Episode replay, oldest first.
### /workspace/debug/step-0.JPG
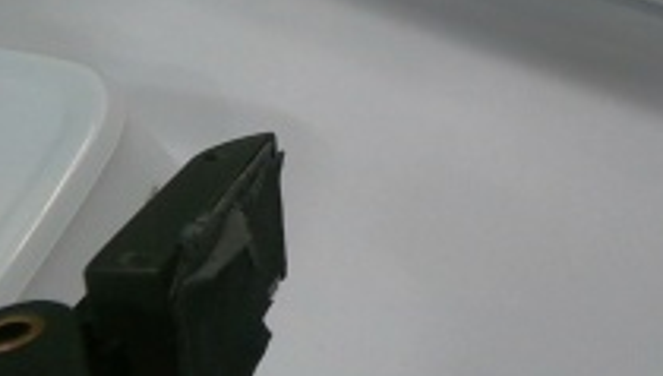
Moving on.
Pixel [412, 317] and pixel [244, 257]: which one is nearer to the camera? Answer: Pixel [244, 257].
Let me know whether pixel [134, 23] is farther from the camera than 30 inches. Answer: No.
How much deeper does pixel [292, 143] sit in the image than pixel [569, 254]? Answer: 2.5 inches.
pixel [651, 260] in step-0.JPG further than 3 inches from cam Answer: Yes.
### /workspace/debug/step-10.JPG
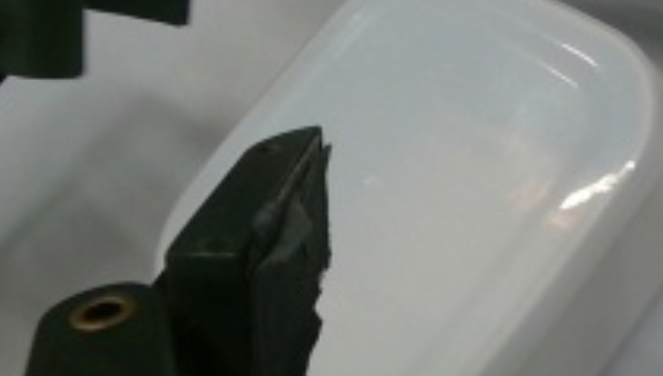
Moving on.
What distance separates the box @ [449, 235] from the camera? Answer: 5.9 inches.
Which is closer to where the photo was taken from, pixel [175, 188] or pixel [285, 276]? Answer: Pixel [285, 276].
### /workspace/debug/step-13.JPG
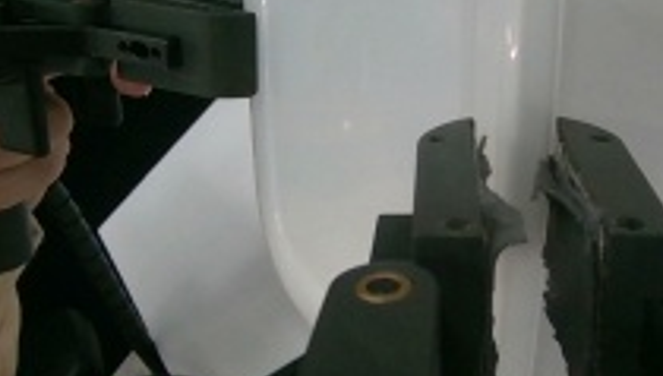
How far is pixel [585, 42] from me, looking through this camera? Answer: 4.3 inches.
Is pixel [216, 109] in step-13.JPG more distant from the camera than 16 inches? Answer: Yes.
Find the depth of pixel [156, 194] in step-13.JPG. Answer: 20.4 inches.
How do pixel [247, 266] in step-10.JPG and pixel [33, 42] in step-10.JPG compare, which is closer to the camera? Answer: Pixel [247, 266] in step-10.JPG.
